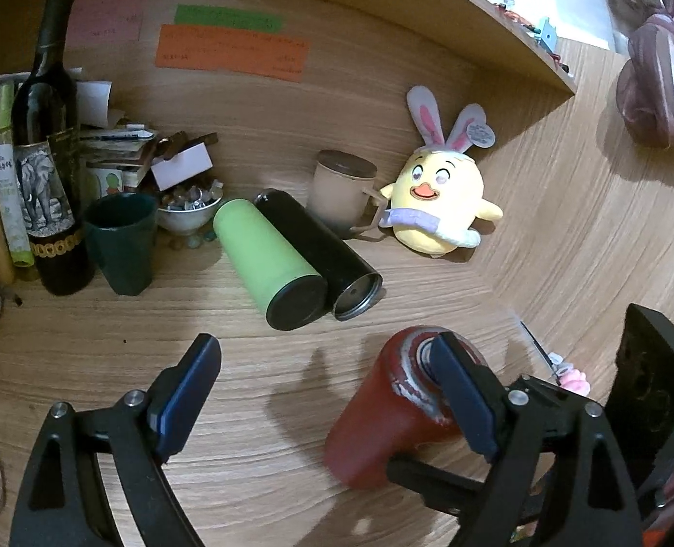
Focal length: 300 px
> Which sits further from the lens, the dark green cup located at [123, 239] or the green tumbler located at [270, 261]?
green tumbler
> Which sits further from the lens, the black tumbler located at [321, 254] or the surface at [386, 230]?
surface at [386, 230]
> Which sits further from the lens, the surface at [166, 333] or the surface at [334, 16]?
surface at [334, 16]
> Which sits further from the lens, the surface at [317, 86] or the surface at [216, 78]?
surface at [317, 86]
